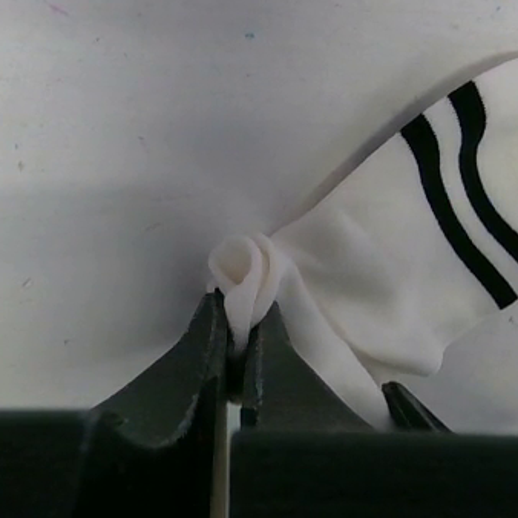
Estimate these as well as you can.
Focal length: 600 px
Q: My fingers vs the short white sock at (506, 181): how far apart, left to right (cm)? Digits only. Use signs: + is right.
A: 7.1
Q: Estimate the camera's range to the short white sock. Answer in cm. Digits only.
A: 16.5
